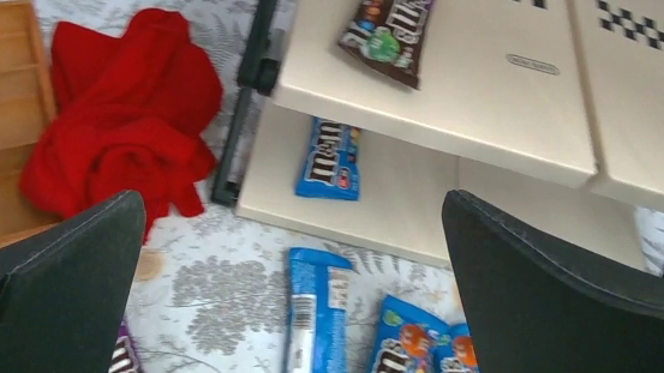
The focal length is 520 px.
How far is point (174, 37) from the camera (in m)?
0.575
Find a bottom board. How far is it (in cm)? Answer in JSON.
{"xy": [392, 223], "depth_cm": 53.0}
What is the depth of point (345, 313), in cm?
48.0
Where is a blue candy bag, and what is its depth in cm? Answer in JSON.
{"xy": [412, 328], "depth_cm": 48.5}
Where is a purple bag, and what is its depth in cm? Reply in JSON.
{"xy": [384, 31], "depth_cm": 35.7}
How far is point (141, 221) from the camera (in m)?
0.145
